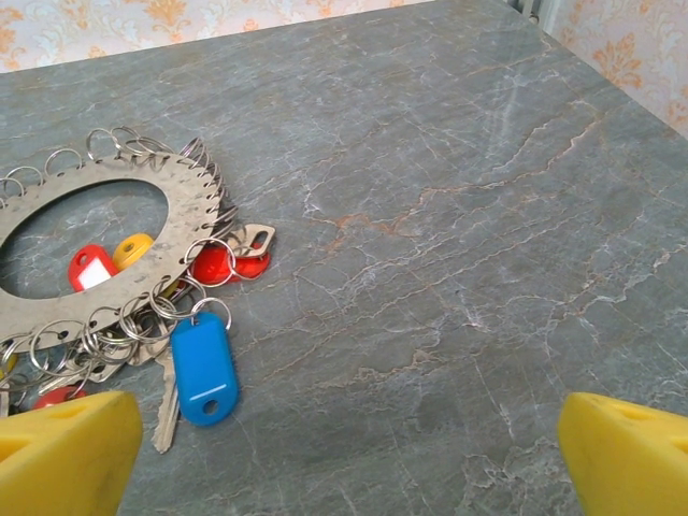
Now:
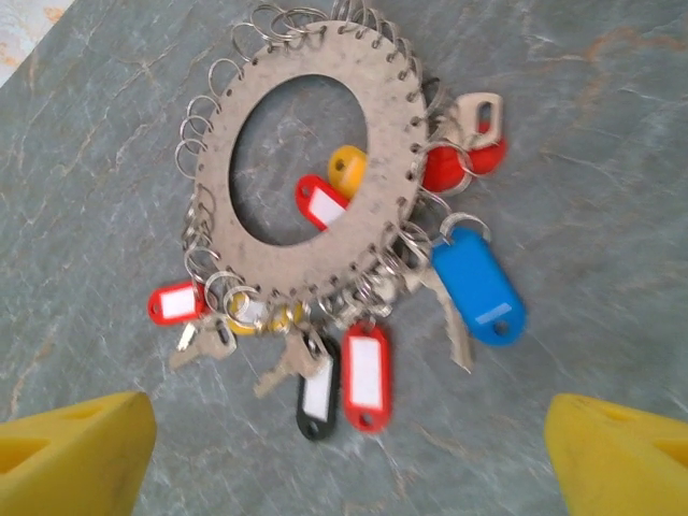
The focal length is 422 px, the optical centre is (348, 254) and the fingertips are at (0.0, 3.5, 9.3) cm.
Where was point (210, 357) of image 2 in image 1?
out of view
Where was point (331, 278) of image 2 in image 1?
[61, 332]
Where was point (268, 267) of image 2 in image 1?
out of view
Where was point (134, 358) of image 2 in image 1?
out of view
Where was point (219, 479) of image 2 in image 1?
out of view
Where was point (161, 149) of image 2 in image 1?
out of view
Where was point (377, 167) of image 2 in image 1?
[159, 250]
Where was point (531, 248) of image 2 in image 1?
[263, 343]
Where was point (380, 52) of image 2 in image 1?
[200, 179]
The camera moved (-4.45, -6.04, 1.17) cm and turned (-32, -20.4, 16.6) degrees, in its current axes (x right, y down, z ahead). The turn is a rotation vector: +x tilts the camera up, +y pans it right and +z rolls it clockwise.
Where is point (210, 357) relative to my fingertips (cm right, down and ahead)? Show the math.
In image 1: out of view, so can't triangulate
Estimated depth ≈ 23.4 cm
Right of the camera = (x - centre x) * depth / focal length = (210 - 348) * 23.4 / 422 = -7.7 cm
Down from the camera = (y - centre y) * depth / focal length = (357 - 254) * 23.4 / 422 = 5.7 cm
Offset = (right, down, depth) - fingertips = (-7.7, 5.7, 23.4) - (0.0, 3.5, 9.3) = (-7.7, 2.2, 14.1) cm
If I closed now, would that point be between the fingertips? no
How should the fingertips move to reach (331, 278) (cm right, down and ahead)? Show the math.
In image 1: (61, 332)
Lens distortion: small
With the camera's turn undone = (61, 332) rotated by (32, 20.4, -16.6) degrees = (239, 146)
Shift in y = 146 - 278 = -132 px
Pixels from centre = 146 - 254 = -108 px
Depth = (focal length * move down - pixels from centre * move ahead) / shift = (422 * (-6.04) - (-108) * 1.17) / (-132) = (-2548.88 - (-126.36)) / (-132) = -2422.52 / (-132) = 18.4 cm
Right of the camera = (x - centre x) * depth / focal length = (331 - 348) * 18.4 / 422 = -0.7 cm
Down from the camera = (y - centre y) * depth / focal length = (278 - 254) * 18.4 / 422 = 1.0 cm
Offset = (right, down, depth) - fingertips = (-0.7, 1.0, 18.4) - (0.0, 3.5, 9.3) = (-0.7, -2.5, 9.1) cm
If I closed now, would that point be between the fingertips? no
